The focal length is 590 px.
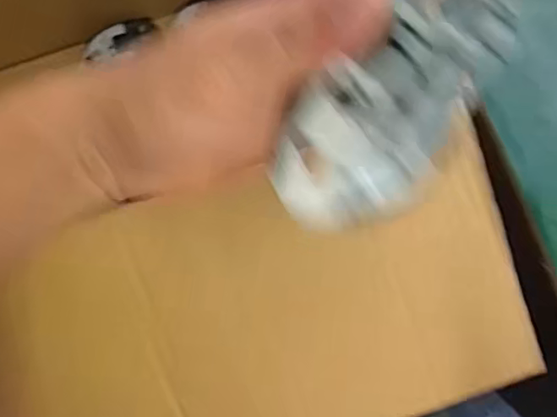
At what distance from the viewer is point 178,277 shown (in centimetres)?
34.6

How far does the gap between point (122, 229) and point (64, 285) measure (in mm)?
45

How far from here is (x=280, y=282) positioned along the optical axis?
350 mm

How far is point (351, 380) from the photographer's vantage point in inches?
14.56

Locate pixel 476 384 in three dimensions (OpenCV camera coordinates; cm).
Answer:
(12.1, 10.5, 36.5)

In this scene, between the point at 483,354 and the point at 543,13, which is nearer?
the point at 483,354

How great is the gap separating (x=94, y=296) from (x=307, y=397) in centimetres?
13.8

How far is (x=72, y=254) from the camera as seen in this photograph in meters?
0.34

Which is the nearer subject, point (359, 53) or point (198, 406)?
point (359, 53)

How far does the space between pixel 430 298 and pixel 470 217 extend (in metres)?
0.05

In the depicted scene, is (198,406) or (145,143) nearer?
(145,143)

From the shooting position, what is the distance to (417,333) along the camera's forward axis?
35.7 cm

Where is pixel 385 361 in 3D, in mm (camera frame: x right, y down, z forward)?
(66, 90, 365)

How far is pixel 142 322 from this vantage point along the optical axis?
35.5cm

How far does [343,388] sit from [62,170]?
0.22 metres

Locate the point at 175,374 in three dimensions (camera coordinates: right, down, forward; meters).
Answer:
(-0.058, 0.093, 0.366)

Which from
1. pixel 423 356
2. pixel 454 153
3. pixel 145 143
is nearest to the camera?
pixel 145 143

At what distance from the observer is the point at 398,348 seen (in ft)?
1.19

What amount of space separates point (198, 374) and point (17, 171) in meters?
0.18

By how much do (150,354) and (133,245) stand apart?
67 mm

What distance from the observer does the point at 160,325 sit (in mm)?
355

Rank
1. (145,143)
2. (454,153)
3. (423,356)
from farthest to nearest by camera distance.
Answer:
(423,356) → (454,153) → (145,143)

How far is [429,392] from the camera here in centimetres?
36.7
